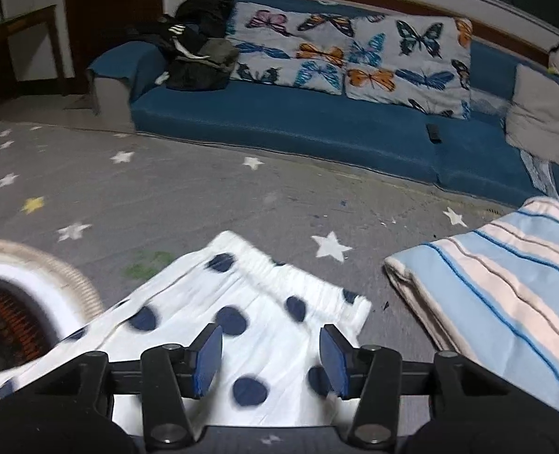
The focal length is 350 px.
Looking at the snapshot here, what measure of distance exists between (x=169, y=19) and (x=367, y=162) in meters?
1.125

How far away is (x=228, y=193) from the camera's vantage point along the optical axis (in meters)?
0.298

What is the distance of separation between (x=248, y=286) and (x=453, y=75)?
5.019 ft

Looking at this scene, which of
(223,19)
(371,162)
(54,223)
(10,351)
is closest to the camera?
(10,351)

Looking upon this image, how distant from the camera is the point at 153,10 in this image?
1.746 m

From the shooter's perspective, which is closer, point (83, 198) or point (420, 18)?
point (83, 198)

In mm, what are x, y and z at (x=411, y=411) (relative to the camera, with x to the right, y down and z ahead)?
(73, 99, 160)

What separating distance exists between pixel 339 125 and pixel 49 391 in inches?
46.91

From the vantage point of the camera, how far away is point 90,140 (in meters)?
0.363

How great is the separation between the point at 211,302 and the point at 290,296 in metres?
0.050

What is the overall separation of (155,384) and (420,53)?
1.617 meters

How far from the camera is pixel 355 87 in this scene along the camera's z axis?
4.501ft

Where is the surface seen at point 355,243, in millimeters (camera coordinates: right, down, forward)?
(59, 13, 264)

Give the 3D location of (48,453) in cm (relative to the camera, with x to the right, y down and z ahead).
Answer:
(-3.8, 3.7, 3.9)

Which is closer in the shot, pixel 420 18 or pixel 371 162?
pixel 371 162

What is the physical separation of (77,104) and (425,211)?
96.77 inches

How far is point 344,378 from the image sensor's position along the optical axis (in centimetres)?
9.6

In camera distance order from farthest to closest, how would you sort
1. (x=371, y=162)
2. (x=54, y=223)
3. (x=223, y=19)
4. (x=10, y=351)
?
1. (x=223, y=19)
2. (x=371, y=162)
3. (x=54, y=223)
4. (x=10, y=351)

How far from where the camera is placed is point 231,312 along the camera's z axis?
207mm

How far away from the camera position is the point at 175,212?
0.904 feet

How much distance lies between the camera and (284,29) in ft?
4.629

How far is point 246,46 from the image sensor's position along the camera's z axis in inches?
56.67
